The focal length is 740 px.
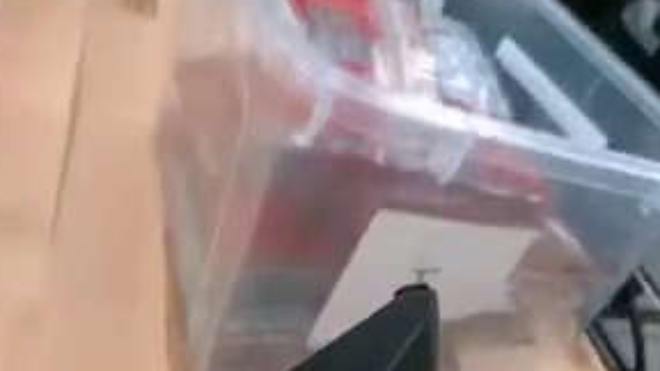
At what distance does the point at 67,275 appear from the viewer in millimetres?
328

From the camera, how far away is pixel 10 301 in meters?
0.30

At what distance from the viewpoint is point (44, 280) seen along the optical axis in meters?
0.32

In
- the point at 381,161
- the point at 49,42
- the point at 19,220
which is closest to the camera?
the point at 381,161

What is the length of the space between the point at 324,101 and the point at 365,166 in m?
0.03

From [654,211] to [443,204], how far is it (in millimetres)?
87

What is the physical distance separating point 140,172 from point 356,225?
197 mm

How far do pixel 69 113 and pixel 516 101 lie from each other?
0.776ft

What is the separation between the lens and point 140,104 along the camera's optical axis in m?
0.47

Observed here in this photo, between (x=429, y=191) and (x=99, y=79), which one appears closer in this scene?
(x=429, y=191)

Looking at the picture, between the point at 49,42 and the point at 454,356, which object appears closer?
the point at 454,356

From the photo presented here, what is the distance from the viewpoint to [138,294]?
0.34 meters

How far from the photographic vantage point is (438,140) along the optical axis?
0.22 metres

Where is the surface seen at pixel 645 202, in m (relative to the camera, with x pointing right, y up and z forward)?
(0.116, -0.006, 0.258)

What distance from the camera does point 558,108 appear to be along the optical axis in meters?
0.34

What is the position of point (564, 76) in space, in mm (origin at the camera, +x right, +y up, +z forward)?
(115, 54, 350)

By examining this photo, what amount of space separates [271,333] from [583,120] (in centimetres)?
17.2

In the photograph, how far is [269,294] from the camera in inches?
10.21

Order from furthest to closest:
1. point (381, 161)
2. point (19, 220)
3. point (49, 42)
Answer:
1. point (49, 42)
2. point (19, 220)
3. point (381, 161)

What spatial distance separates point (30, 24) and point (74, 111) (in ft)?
0.30

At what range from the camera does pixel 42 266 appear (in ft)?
1.07

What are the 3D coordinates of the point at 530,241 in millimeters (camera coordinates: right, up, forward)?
(74, -21, 264)

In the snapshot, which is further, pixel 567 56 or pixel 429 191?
pixel 567 56
